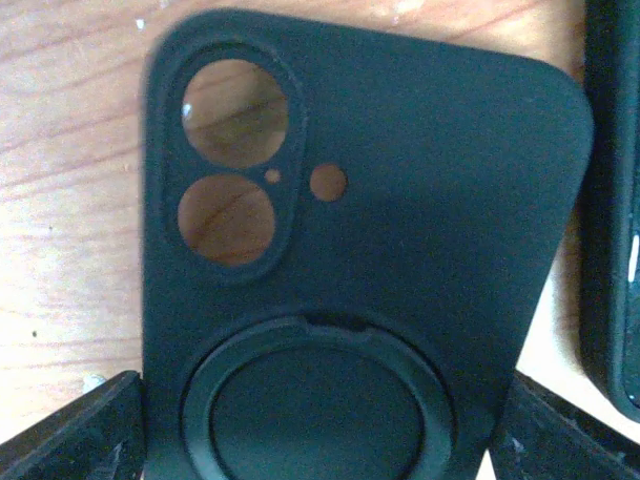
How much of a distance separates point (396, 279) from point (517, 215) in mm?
25

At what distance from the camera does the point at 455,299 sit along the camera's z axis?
0.079 m

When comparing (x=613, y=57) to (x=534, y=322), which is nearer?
(x=613, y=57)

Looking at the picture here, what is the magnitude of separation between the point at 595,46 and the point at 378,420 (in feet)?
0.260

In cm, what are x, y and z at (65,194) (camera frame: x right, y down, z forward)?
(-5.4, -1.0, 8.6)

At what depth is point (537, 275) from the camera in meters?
0.078

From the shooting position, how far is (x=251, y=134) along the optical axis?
0.081 m

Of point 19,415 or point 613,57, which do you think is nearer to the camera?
point 613,57

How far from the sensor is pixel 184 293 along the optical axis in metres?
0.080

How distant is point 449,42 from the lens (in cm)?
7.5

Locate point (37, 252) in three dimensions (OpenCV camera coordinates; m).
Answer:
(-0.063, 0.003, 0.090)

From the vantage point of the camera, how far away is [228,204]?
0.278 ft

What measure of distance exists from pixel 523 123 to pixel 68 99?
0.086 meters

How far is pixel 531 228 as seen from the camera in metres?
0.076

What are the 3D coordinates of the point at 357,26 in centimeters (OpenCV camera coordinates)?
(0.7, -3.9, 7.5)

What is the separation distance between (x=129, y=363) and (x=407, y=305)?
0.068 metres

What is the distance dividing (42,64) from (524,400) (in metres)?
0.111

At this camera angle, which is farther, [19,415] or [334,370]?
[19,415]

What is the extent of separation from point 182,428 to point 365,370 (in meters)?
0.040

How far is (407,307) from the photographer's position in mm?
79

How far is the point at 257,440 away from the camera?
86 mm
